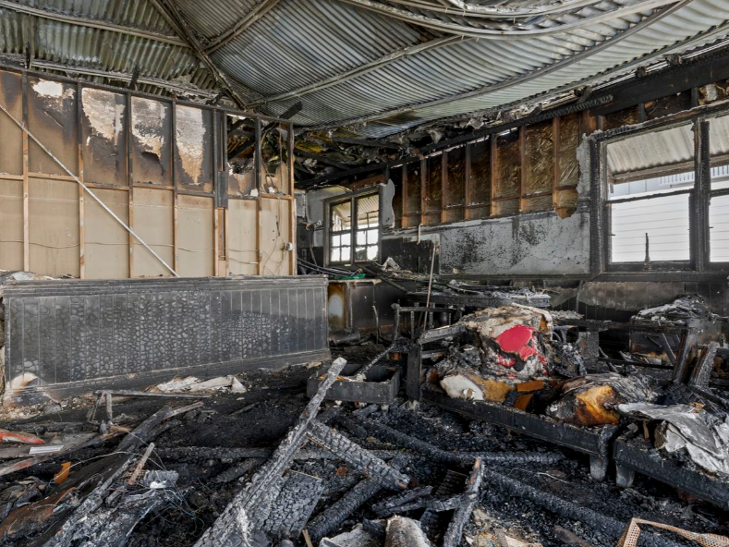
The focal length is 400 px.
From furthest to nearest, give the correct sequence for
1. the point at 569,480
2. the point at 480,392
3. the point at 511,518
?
the point at 480,392 > the point at 569,480 > the point at 511,518

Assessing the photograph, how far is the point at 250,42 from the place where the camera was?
19.8 feet

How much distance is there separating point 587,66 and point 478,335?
437cm

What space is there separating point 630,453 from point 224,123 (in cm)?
624

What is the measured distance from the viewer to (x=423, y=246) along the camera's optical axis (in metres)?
10.5

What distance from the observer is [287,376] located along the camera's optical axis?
18.9 feet

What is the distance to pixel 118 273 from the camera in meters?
5.35

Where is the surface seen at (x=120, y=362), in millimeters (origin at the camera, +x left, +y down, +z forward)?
(3096, 1129, 4839)

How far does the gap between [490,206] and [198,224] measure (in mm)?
6159

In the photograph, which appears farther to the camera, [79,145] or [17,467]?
[79,145]

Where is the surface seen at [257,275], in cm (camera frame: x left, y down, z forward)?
(168, 4, 614)

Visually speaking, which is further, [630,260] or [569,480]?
[630,260]

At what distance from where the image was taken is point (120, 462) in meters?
2.76

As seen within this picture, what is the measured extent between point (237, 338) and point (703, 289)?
700 cm

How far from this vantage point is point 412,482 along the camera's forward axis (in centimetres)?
288

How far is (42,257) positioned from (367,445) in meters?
4.67

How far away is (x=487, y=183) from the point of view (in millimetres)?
9270

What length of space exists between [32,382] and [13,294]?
3.36 ft

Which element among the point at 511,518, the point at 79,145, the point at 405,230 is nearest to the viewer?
the point at 511,518

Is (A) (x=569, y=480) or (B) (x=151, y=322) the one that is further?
(B) (x=151, y=322)

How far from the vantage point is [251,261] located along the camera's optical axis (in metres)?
6.48

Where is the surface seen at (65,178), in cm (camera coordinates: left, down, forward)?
(394, -124, 495)

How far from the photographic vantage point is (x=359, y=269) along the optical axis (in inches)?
437
